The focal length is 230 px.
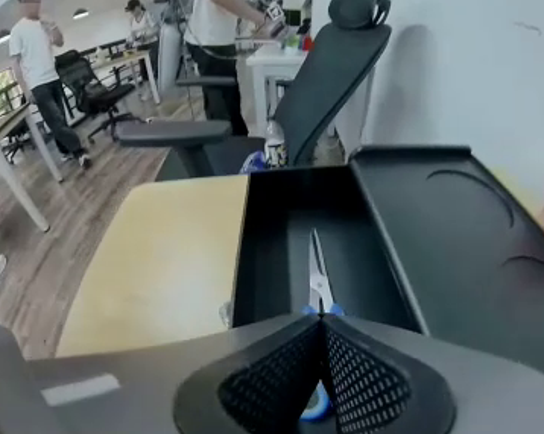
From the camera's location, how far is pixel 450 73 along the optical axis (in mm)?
395

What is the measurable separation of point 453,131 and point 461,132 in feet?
0.10

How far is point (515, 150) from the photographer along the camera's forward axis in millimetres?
254

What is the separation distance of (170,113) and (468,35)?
302.5cm

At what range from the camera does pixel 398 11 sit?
557 millimetres

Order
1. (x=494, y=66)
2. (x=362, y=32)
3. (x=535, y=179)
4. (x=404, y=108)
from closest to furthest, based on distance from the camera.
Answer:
1. (x=535, y=179)
2. (x=494, y=66)
3. (x=362, y=32)
4. (x=404, y=108)

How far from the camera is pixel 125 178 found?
1.73m

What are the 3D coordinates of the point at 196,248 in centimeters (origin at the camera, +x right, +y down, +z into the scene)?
(-7.7, 3.2, 23.6)

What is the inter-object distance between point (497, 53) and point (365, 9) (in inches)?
14.31

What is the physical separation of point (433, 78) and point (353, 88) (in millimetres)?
266

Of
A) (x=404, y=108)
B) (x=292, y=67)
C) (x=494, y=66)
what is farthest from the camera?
(x=292, y=67)

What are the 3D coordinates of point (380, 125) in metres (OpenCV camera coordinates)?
(0.492, -0.431, 0.928)

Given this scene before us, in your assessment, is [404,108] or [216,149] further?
[216,149]

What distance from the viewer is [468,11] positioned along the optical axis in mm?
264

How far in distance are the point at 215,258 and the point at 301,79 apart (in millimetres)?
755

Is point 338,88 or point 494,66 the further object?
point 338,88

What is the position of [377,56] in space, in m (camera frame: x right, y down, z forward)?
(0.225, -0.368, 0.411)

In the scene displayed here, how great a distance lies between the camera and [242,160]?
933 mm

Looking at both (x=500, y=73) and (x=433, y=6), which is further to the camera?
(x=433, y=6)

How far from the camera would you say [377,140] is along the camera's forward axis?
38.83 inches

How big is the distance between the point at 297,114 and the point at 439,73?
445mm

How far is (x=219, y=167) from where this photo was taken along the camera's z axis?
3.003 feet

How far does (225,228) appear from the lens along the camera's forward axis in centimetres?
24.8
